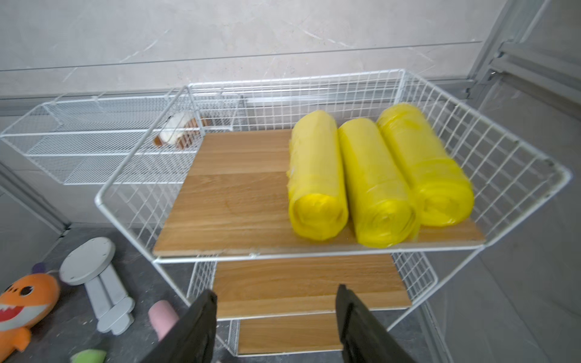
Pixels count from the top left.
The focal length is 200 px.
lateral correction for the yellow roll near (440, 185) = right
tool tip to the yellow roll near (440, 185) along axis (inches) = 3.0
